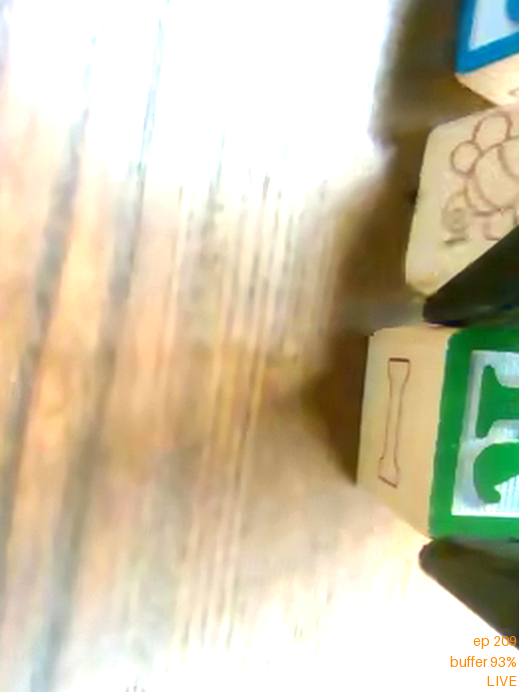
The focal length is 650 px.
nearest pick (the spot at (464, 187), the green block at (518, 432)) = green block at (518, 432)
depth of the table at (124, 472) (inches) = 4
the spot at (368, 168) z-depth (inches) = 5
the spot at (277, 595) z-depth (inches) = 4
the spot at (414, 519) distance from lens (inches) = 4
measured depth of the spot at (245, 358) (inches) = 4
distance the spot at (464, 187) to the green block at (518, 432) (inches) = 2
